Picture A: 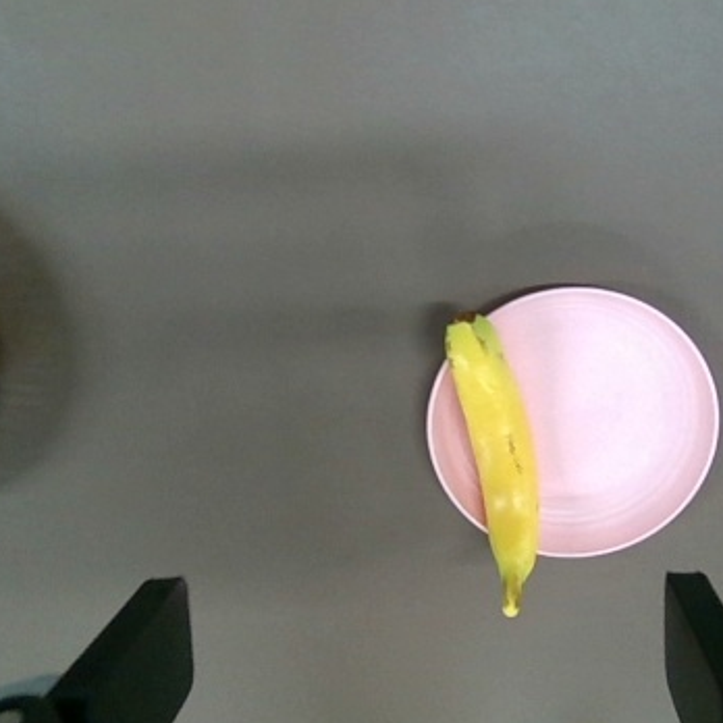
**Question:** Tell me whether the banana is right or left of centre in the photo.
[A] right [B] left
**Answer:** A

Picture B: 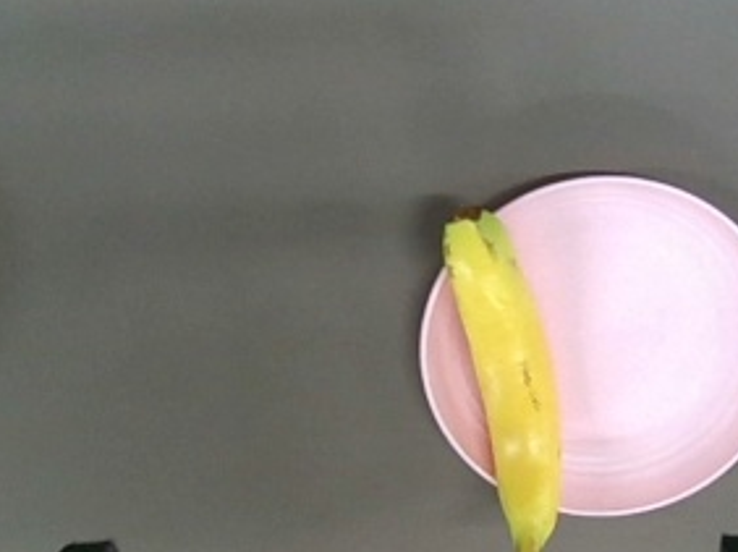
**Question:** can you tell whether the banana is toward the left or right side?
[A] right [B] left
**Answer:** A

